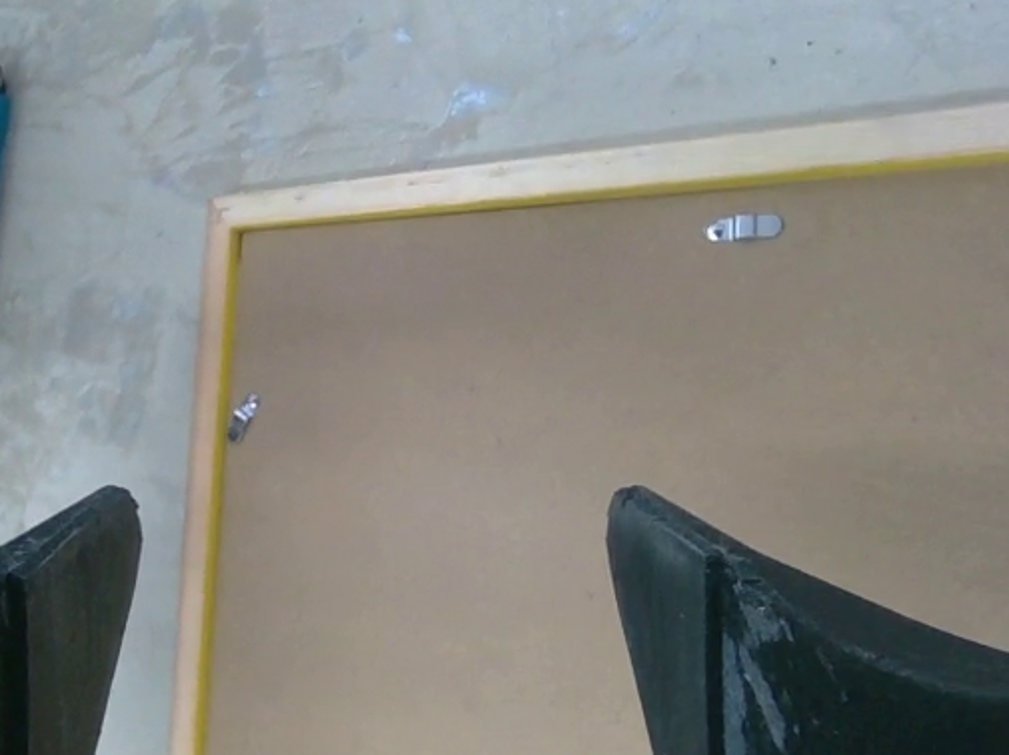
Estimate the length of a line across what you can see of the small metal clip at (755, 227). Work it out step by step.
Actual size ≈ 2.3 cm
Opposite edges: (708, 227), (782, 227)
Size in pixels = 782 − 708 = 74 px
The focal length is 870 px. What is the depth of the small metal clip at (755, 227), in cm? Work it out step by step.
Depth = focal length × actual size ÷ size in pixels = 870 × 2.3 ÷ 74 = 27.0 cm
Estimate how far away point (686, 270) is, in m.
0.299
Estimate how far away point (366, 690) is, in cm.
35.3
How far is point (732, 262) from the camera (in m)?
0.291
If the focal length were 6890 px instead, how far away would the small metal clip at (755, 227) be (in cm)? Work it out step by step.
Depth = focal length × actual size ÷ size in pixels = 6890 × 2.3 ÷ 74 = 214.1 cm
